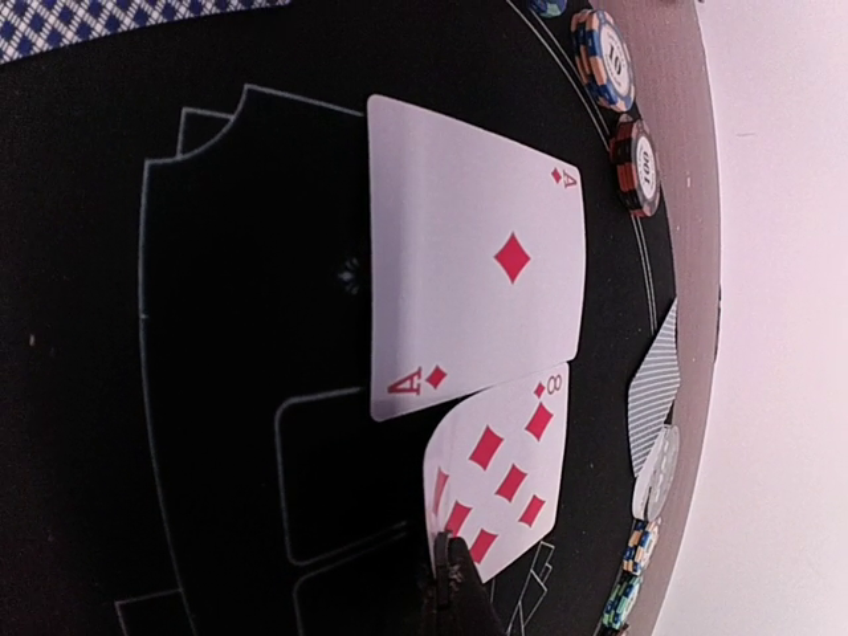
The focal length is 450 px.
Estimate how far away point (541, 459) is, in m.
0.130
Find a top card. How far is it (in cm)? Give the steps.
Position in the image: (478, 235)
Endpoints: (475, 127), (479, 388)
Size in pixels = √((479 - 475)² + (388 - 127)²) = 261 px
Actual size ≈ 6.0 cm
Distance = focal length · actual size / size in pixels = 450 · 6.0 / 261 = 10.3 cm
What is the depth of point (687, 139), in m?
0.276
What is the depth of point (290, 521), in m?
0.070
